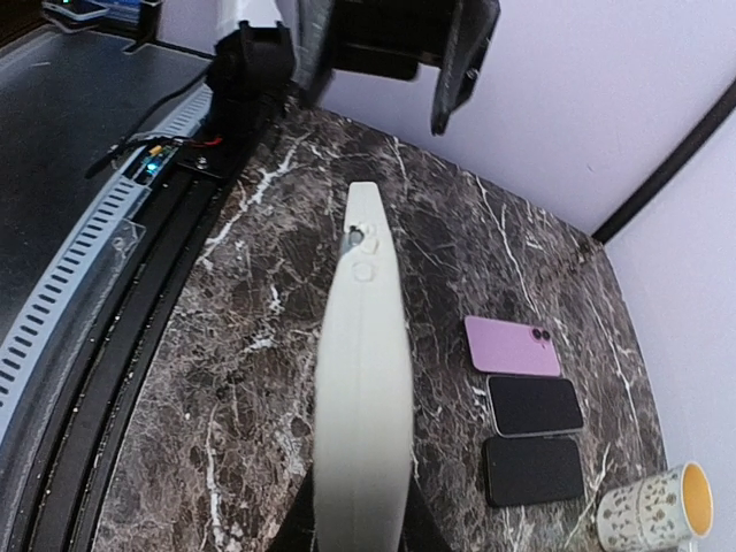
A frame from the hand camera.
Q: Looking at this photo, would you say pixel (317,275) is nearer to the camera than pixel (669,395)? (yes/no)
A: yes
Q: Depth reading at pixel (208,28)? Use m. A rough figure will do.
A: 0.56
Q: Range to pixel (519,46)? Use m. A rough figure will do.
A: 0.52
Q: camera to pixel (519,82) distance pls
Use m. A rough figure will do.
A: 0.57
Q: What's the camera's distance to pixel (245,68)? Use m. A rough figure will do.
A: 0.35
